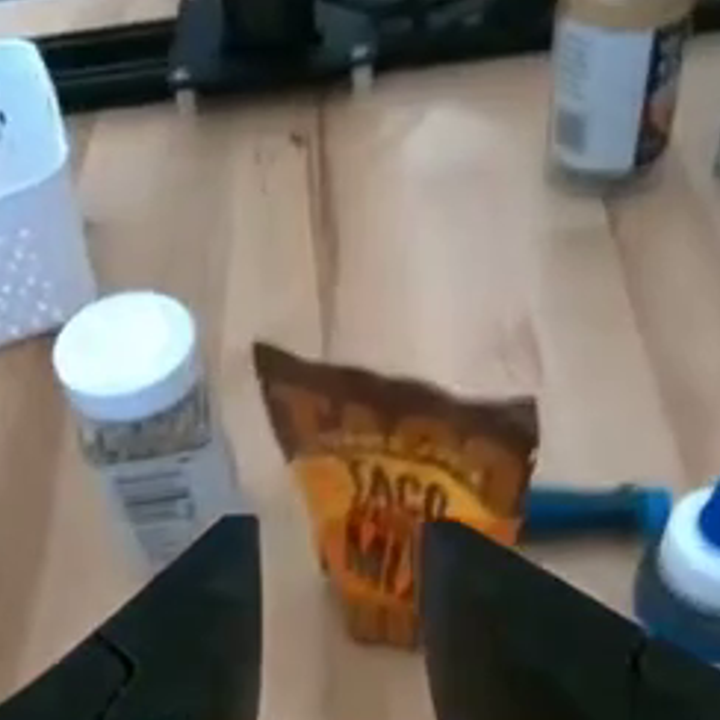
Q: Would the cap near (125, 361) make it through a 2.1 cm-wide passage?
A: No
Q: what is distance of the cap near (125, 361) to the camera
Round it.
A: Its depth is about 29 cm.
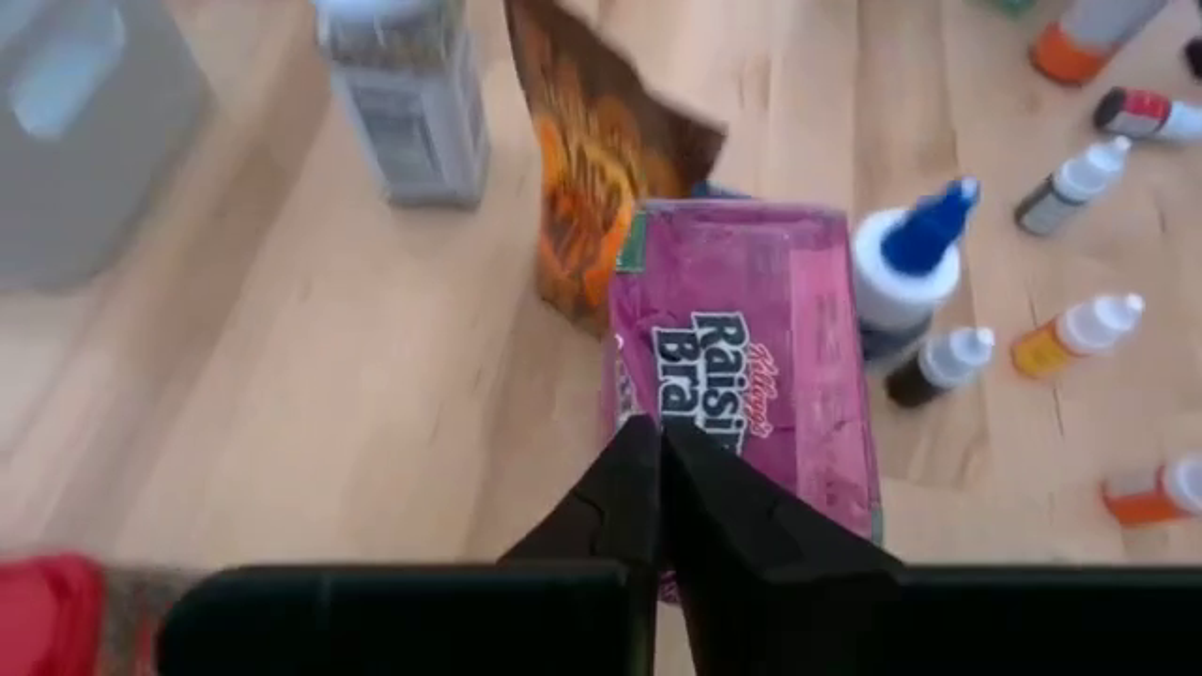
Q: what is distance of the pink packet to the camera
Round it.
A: Its depth is about 12 cm.
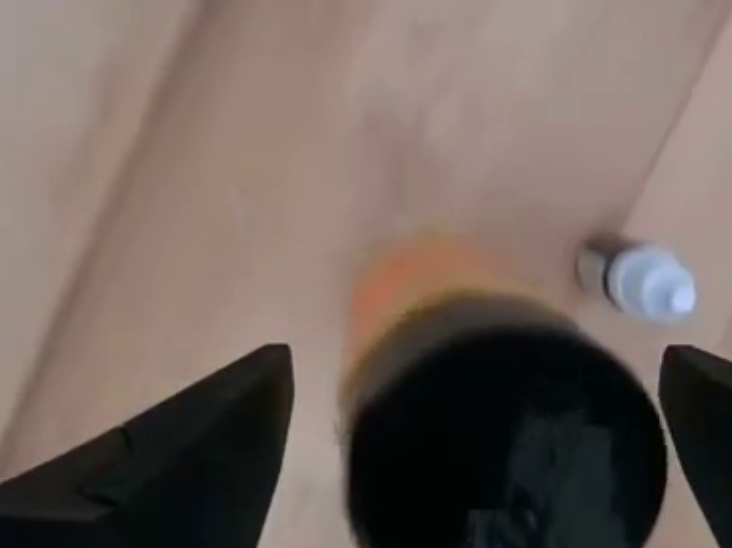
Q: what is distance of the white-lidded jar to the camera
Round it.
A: Its depth is about 17 cm.
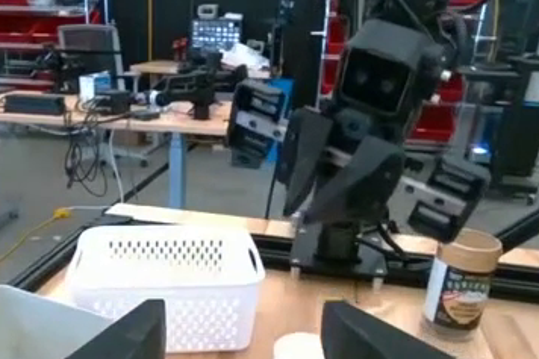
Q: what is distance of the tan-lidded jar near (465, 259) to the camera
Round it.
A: Its depth is about 50 cm.
